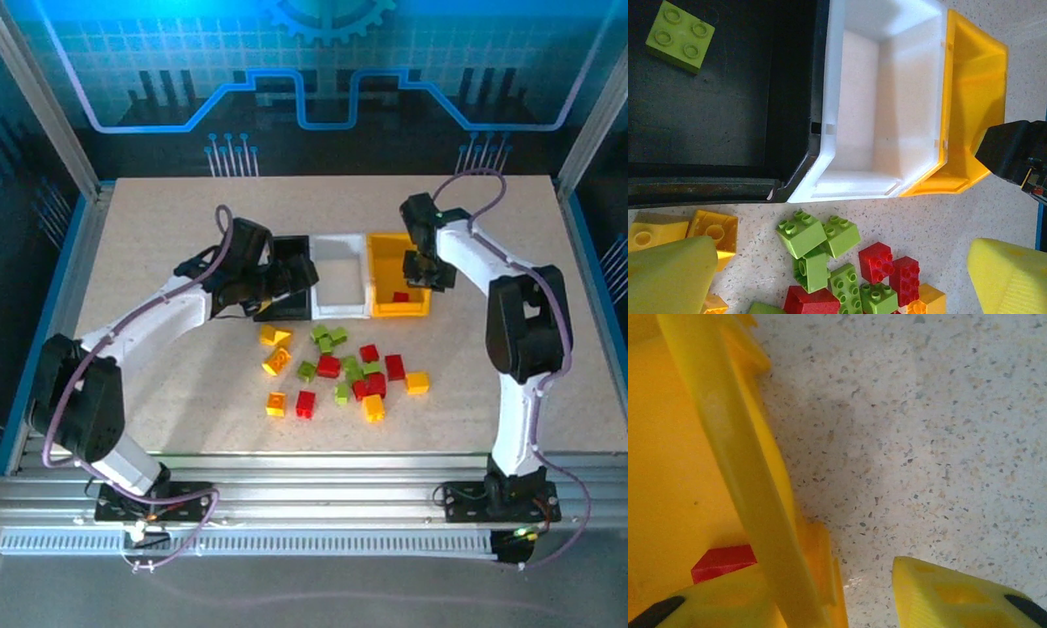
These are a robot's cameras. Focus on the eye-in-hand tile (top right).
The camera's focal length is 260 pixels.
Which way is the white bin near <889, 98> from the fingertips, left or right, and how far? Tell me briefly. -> Maybe 1.9 inches right.
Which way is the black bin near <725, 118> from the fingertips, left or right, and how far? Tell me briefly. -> Maybe 3.6 inches left.
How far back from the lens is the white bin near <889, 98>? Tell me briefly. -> Maybe 10.3 inches.
